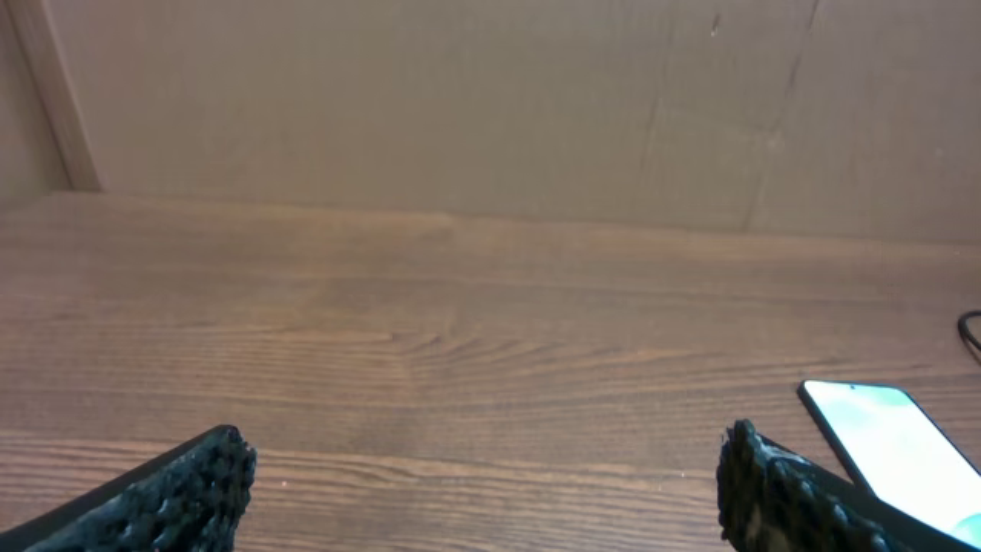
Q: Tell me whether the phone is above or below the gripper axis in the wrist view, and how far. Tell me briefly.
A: Looks like 0.165 m down.
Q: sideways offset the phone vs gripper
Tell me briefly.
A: Around 0.256 m right.
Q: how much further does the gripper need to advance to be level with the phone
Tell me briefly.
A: Approx. 0.156 m.
